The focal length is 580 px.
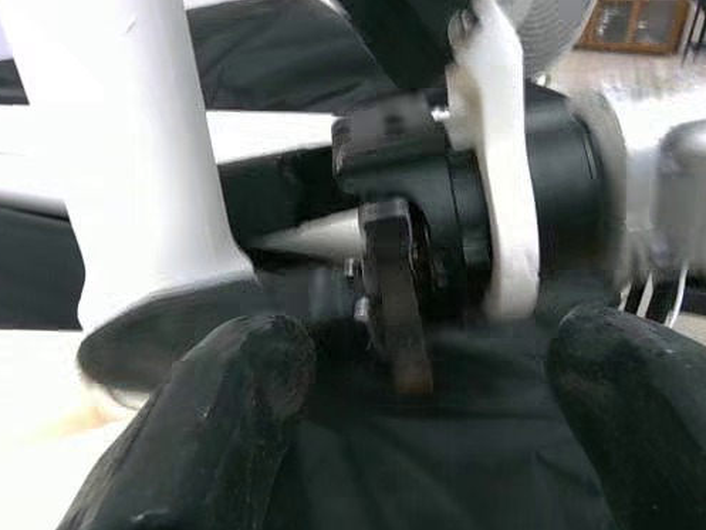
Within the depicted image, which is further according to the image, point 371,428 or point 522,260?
point 371,428

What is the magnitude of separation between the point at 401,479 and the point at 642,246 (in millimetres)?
90

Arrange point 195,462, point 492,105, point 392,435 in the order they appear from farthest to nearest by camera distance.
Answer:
point 392,435
point 492,105
point 195,462

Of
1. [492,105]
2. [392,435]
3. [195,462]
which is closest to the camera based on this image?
[195,462]

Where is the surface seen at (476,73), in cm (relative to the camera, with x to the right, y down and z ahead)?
(2.6, -4.0, 12.0)

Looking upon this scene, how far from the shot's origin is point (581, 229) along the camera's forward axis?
0.448ft

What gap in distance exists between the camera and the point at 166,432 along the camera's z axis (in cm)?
6.2

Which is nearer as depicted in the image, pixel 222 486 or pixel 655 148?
pixel 222 486

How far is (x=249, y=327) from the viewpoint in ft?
0.277

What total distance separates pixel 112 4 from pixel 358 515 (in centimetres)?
14.5

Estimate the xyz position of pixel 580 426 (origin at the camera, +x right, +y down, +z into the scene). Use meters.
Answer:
(0.035, 0.025, 0.087)

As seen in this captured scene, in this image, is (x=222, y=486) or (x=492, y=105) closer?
(x=222, y=486)

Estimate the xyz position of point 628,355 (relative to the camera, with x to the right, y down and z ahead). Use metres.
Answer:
(0.036, 0.012, 0.074)

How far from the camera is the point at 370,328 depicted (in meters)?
0.141

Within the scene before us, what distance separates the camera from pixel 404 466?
0.165 metres

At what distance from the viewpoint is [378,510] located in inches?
6.03

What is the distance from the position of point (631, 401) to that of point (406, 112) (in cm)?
9.1

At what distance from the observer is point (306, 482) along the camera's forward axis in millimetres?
160

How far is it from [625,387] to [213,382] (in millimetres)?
52

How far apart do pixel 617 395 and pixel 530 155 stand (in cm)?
7.1

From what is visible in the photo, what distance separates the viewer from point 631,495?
71 millimetres

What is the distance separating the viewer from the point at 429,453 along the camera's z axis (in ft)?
0.552
